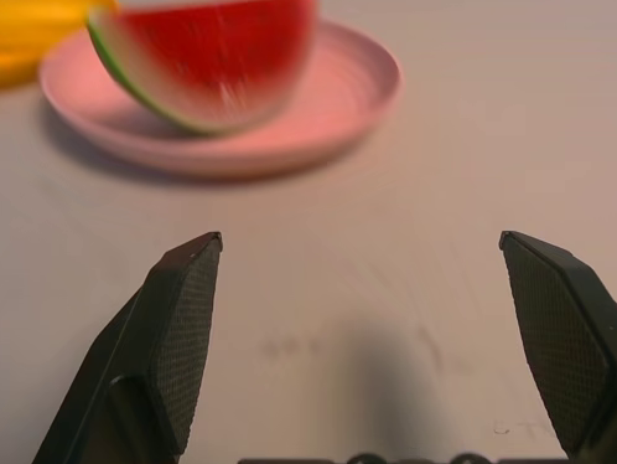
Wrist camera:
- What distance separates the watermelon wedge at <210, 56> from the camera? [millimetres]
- 228 millimetres
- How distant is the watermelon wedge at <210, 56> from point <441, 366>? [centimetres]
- 17.0 centimetres
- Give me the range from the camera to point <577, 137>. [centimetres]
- 29.6 centimetres
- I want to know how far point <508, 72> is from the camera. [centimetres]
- 35.1 centimetres
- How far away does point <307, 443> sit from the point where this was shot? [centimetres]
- 15.6 centimetres
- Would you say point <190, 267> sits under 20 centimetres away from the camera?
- Yes
